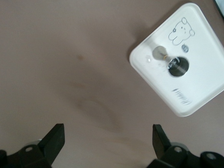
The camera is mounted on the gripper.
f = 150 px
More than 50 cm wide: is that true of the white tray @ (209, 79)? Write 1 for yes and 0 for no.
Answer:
0
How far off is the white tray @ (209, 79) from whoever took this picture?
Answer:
The white tray @ (209, 79) sits about 18.7 in away.
